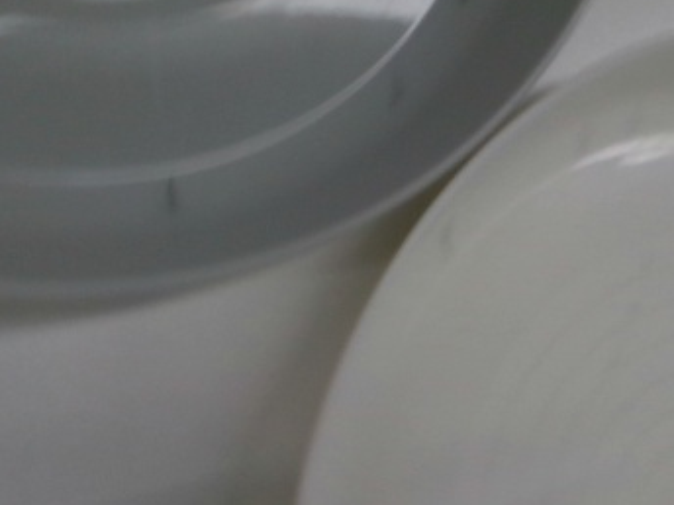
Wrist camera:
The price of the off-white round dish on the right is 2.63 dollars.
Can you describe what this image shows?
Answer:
It is a blurry close-up of parts of two round, dish-like items, one grey and one off-white, close together on a pale surface.
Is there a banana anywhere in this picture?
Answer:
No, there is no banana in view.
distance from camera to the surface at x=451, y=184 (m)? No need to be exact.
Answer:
0.15 meters
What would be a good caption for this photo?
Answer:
Grey and off-white round dishes side by side on a pale surface.
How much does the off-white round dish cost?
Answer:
The off-white round dish costs 2.63 dollars.
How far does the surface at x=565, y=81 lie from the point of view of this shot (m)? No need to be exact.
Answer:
0.16 meters
